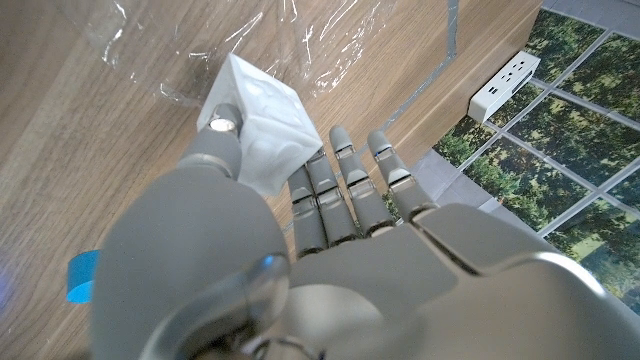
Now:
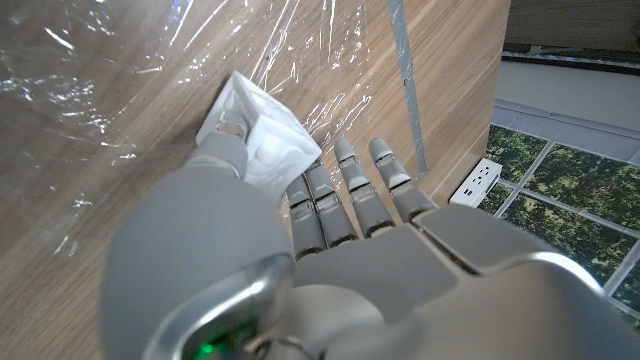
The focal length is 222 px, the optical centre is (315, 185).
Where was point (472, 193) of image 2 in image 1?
[497, 91]
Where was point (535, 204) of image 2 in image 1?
[563, 106]
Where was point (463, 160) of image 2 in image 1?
[495, 52]
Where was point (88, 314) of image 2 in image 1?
[143, 147]
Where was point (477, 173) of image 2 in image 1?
[509, 68]
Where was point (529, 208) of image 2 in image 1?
[555, 110]
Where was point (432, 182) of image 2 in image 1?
[455, 75]
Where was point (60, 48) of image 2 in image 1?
out of view
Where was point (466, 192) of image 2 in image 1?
[491, 90]
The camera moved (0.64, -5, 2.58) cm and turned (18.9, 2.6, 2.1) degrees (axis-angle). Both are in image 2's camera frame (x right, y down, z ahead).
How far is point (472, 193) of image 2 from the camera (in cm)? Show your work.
Match in image 1: (497, 91)
Lens distortion: small, but non-square pixels can throw off triangulation
Depth by eye ≈ 54.1 cm
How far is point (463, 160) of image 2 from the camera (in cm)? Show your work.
Match in image 1: (495, 52)
Lens distortion: small, but non-square pixels can throw off triangulation
Depth by eye ≈ 50.1 cm
